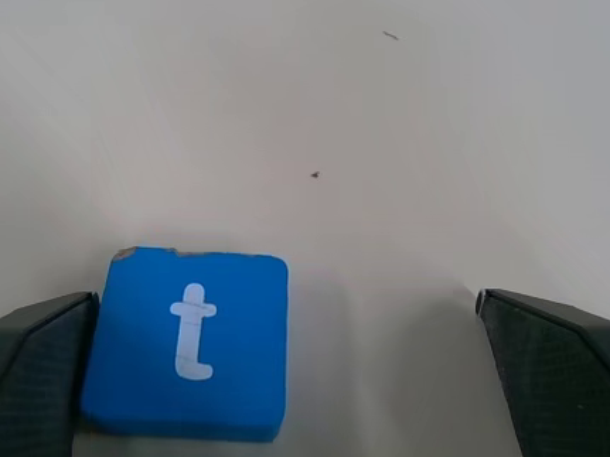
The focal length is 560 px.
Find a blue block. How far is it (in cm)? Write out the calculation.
Position in the image: (188, 360)
Edge pixels: (93, 337), (285, 350)
Apparent span = √((285 − 93)² + (350 − 337)²) = 192 px
Real span ≈ 3.0 cm
Depth = focal length × real span / apparent span = 560 × 3.0 / 192 = 8.8 cm
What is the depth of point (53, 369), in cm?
7.8
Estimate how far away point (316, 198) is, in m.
0.117
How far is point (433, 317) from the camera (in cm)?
10.6
